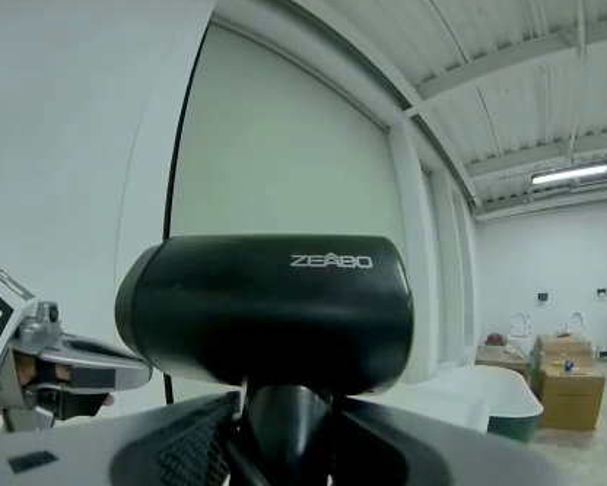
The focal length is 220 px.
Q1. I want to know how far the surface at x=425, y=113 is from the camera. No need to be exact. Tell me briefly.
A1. Roughly 6 ft from the viewpoint.

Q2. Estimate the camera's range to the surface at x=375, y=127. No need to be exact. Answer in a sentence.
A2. I'd say 6 ft.

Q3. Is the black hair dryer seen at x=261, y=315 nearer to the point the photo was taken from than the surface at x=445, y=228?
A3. Yes

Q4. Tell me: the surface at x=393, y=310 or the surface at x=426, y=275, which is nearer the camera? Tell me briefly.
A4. The surface at x=393, y=310, by the look of it.

